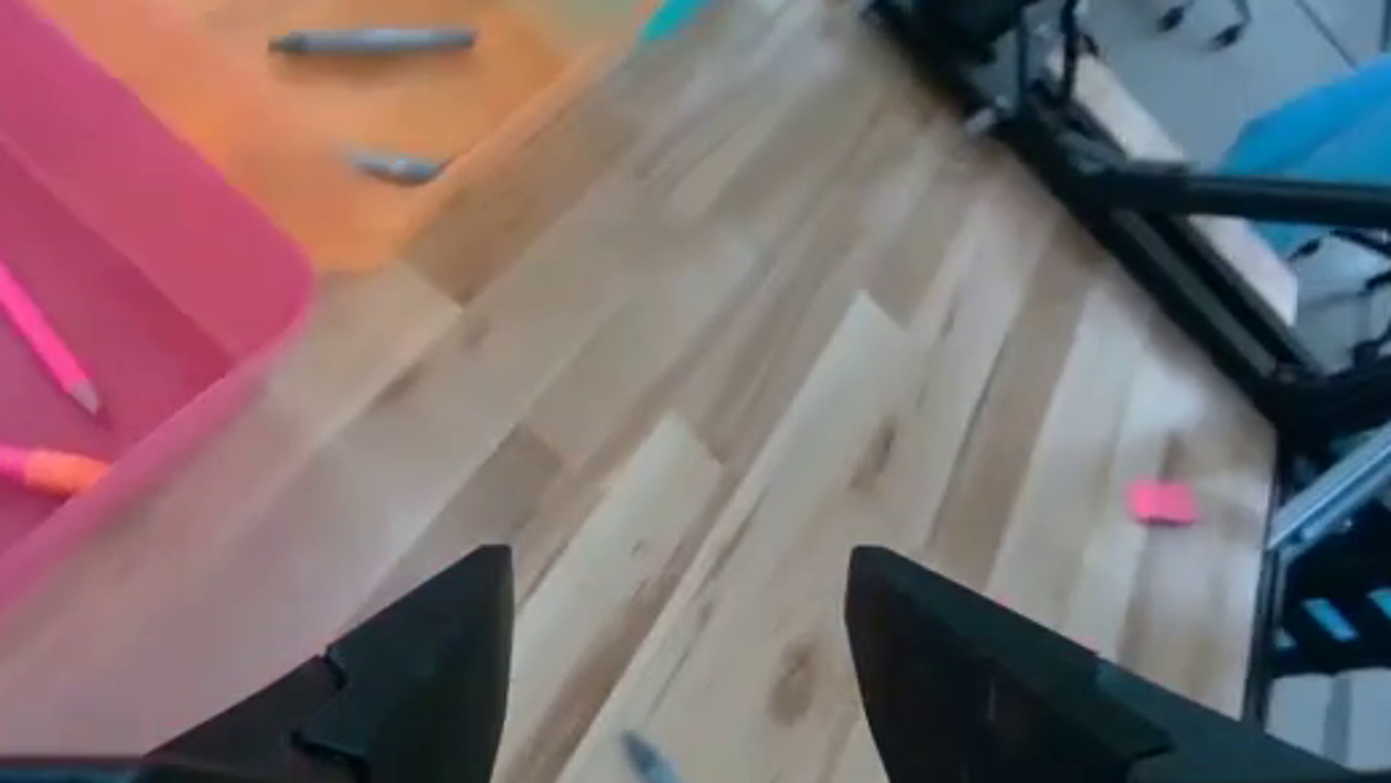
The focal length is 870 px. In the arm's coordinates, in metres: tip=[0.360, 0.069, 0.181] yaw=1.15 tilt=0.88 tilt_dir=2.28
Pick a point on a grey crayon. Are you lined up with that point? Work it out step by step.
Grey crayon: at (371, 41)
Spot straight below the gripper: (371, 732)
Offset right in the image ≈ -0.033 m
Offset up in the image ≈ 0.263 m
Image right, in the arm's axes = (cos(yaw), sin(yaw)) = (cos(1.15), sin(1.15)) = (0.408, 0.913)
Image up, in the arm's axes = (-sin(yaw), cos(yaw)) = (-0.913, 0.408)
Move = offset right × image right + offset up × image up = -0.033 × (0.408, 0.913) + 0.263 × (-0.913, 0.408) = (-0.254, 0.077) m
New position = tip + move = (0.360, 0.069) + (-0.254, 0.077) = (0.106, 0.146) m
Distance to move = √((-0.254)² + 0.077²) = 0.265 m
Lined up (within 0.02 m)? 0.265 ≥ 0.02, so no
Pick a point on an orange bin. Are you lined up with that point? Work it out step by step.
Orange bin: at (172, 14)
Spot straight below the gripper: (371, 732)
Offset right in the image ≈ -0.103 m
Offset up in the image ≈ 0.244 m
Image right, in the arm's axes = (cos(yaw), sin(yaw)) = (cos(1.15), sin(1.15)) = (0.408, 0.913)
Image up, in the arm's axes = (-sin(yaw), cos(yaw)) = (-0.913, 0.408)
Move = offset right × image right + offset up × image up = -0.103 × (0.408, 0.913) + 0.244 × (-0.913, 0.408) = (-0.265, 0.006) m
New position = tip + move = (0.360, 0.069) + (-0.265, 0.006) = (0.095, 0.075) m
Distance to move = √((-0.265)² + 0.006²) = 0.265 m
Lined up (within 0.02 m)? 0.265 ≥ 0.02, so no
